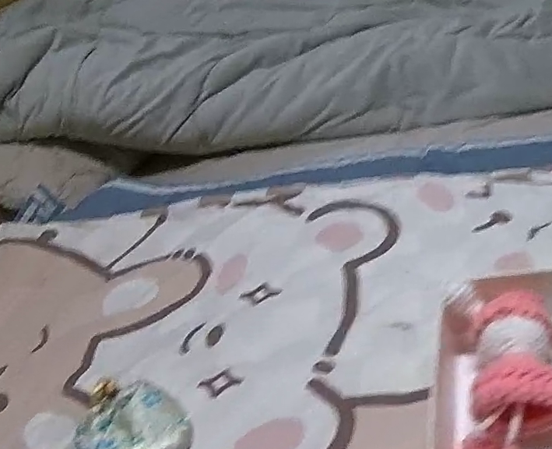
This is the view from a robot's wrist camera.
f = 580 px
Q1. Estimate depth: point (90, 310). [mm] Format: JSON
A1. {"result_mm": 585}

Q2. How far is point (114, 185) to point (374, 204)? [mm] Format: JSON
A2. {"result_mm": 359}

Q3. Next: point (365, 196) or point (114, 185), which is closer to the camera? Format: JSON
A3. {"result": "point (365, 196)"}

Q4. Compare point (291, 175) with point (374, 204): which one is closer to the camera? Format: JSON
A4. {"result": "point (374, 204)"}

